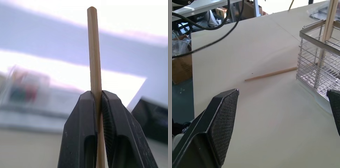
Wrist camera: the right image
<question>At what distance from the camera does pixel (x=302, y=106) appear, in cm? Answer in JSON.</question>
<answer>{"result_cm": 31.0}</answer>
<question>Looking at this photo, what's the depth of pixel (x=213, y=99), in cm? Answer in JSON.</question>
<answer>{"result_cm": 7.6}</answer>
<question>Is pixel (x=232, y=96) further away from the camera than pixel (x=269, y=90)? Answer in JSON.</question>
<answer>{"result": false}</answer>
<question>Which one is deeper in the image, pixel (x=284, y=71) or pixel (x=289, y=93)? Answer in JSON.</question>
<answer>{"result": "pixel (x=284, y=71)"}</answer>
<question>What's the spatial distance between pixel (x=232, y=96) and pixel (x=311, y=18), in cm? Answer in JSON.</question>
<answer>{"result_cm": 71.0}</answer>
